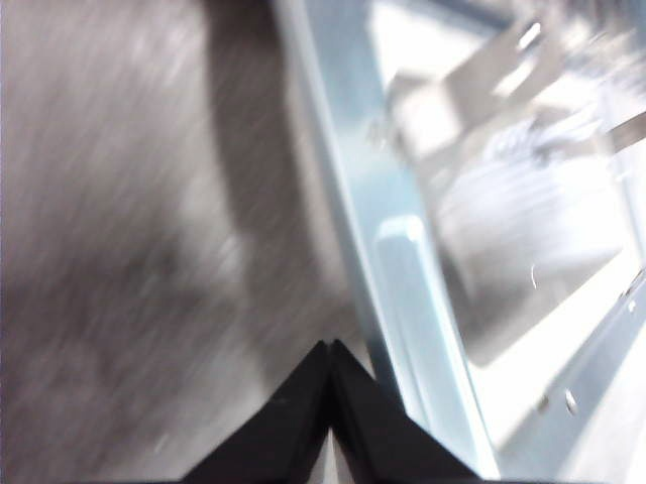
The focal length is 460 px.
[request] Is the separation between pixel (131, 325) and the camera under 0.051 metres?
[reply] No
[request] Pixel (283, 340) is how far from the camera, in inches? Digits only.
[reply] 6.0
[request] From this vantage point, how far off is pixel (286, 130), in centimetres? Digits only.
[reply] 16.4
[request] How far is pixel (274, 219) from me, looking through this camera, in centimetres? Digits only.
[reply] 15.6
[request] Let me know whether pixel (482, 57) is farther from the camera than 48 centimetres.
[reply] No
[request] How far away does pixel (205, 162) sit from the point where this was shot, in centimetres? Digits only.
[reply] 13.9
